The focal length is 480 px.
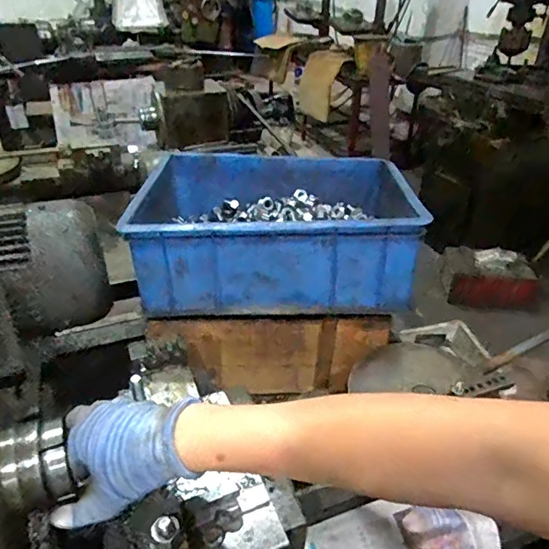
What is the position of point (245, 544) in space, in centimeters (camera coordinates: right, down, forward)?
(-2.3, 22.0, 39.5)

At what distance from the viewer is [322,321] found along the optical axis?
69.4cm

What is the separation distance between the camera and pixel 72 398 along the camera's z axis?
1.353m

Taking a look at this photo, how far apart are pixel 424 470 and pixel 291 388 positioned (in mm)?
487

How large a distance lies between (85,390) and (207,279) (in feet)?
3.003

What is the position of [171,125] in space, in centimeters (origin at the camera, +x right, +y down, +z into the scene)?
(-27.1, -39.2, 127.3)

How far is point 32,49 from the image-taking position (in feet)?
7.795

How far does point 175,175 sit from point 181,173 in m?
0.011

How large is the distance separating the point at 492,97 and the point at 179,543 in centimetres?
226.8

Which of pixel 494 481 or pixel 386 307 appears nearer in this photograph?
pixel 494 481

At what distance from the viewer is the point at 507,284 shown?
2221mm

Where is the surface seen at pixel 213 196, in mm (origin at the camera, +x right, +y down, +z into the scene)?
(-112, -144, 889)

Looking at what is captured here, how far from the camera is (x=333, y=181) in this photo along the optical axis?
2.843ft

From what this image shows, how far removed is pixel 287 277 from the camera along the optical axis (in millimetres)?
649

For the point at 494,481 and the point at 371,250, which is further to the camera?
the point at 371,250

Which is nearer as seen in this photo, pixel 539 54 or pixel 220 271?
pixel 220 271

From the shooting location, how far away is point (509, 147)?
2308 mm

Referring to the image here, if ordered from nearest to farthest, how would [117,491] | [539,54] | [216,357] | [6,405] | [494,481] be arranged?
[494,481] < [117,491] < [6,405] < [216,357] < [539,54]

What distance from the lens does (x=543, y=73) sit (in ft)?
6.972

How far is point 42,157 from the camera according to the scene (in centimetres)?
129.6

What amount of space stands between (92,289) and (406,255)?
44.2 centimetres

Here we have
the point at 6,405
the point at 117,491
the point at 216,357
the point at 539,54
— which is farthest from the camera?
the point at 539,54

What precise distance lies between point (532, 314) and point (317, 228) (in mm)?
2037
